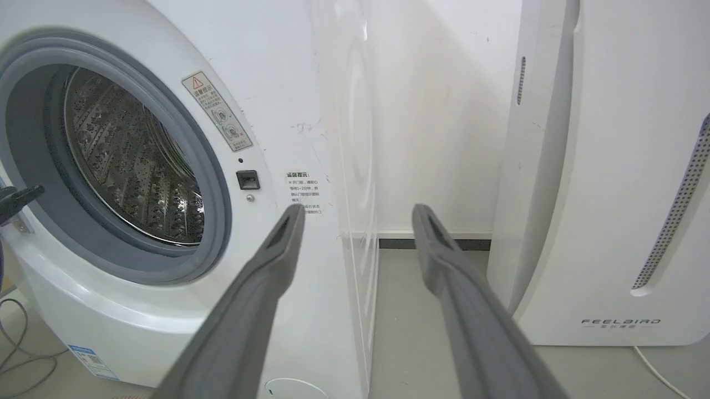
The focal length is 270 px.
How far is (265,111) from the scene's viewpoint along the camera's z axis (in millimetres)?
241

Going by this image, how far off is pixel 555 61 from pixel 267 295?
46.5 cm

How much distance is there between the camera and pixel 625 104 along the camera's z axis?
335 millimetres

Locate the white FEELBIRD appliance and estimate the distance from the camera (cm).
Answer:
(610,221), 40.0 cm

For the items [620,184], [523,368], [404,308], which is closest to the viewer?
[523,368]

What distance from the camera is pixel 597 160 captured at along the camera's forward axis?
36.7 cm

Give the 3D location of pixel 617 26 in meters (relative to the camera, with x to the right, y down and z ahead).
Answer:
(0.314, -0.203, 0.306)

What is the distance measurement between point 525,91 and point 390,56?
33.4 centimetres

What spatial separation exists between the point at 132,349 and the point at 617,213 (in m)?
0.839

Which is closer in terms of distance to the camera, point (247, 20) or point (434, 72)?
point (247, 20)

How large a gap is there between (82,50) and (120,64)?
4.5 cm

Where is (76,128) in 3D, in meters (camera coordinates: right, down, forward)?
(-0.549, -0.136, 0.515)

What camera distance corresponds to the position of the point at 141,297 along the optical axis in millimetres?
433

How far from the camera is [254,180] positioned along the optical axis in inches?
11.72

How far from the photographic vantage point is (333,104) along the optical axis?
255 millimetres

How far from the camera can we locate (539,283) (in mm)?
481

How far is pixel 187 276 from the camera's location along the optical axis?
15.21 inches

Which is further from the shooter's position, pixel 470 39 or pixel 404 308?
pixel 404 308
